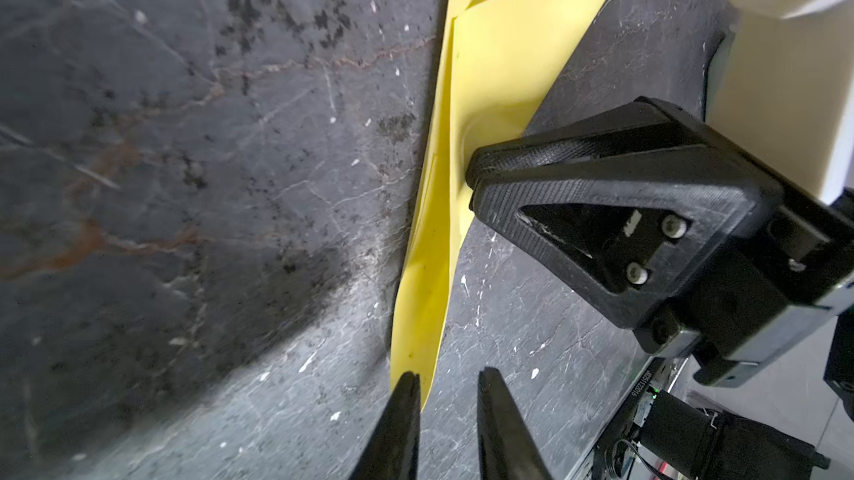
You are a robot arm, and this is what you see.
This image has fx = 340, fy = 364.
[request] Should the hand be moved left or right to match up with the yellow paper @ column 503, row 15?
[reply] right
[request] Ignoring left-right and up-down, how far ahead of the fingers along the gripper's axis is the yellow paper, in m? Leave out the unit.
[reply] 0.07
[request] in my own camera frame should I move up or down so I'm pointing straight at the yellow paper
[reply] up
